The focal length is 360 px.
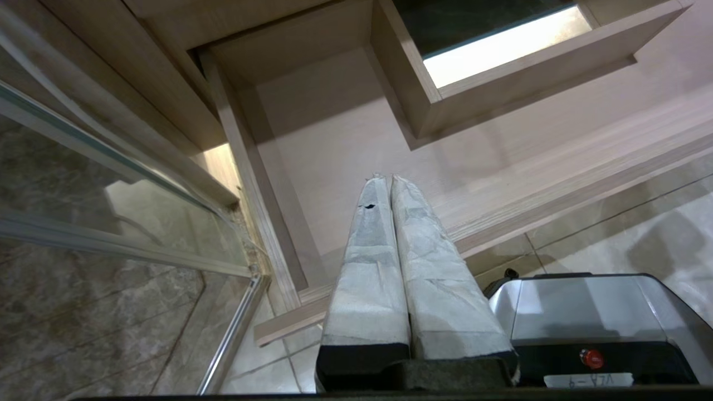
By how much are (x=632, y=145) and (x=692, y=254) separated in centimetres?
41.7

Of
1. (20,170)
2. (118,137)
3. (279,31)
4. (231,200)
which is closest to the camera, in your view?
(20,170)

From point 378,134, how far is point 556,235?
505mm

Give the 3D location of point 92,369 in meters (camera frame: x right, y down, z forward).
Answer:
(-0.548, 0.334, 0.740)

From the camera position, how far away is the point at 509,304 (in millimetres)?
542

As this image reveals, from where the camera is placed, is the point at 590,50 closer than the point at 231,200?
Yes

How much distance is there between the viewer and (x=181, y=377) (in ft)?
2.419

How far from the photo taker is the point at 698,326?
0.533 metres

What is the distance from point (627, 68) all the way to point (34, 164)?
83.3 centimetres

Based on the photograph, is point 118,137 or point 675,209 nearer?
point 118,137

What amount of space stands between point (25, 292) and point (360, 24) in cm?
90.7

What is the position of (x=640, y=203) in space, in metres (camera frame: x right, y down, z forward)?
(0.660, -0.013, 0.820)

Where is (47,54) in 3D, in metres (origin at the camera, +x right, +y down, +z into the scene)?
(-0.268, -0.135, 0.308)

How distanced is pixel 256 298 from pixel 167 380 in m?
0.241

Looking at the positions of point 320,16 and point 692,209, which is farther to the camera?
point 692,209

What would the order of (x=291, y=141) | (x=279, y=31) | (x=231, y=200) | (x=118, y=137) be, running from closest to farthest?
(x=118, y=137) < (x=279, y=31) < (x=291, y=141) < (x=231, y=200)

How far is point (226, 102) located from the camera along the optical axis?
18.46 inches

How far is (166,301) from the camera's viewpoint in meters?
0.776

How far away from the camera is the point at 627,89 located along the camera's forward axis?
1.992 feet

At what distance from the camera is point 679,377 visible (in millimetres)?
532

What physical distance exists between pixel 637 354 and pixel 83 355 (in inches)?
40.19

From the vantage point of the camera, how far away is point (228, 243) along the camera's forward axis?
2.337ft

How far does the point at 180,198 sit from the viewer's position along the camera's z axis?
0.561 metres
